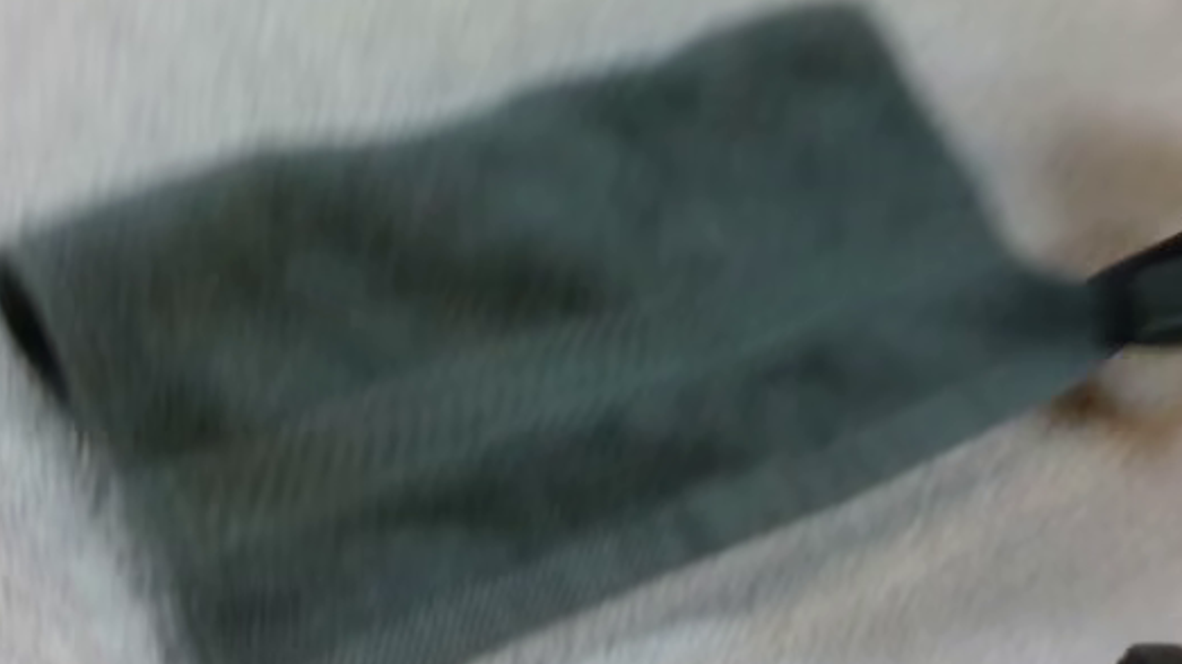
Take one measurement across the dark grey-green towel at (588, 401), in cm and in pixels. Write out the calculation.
Real span ≈ 13.6 cm
Endpoints: (464, 122), (664, 570)
Span in the image = √((664 - 464)² + (570 - 122)²) = 491 px
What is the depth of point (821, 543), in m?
0.374
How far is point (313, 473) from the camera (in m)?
0.320
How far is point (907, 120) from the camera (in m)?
0.453
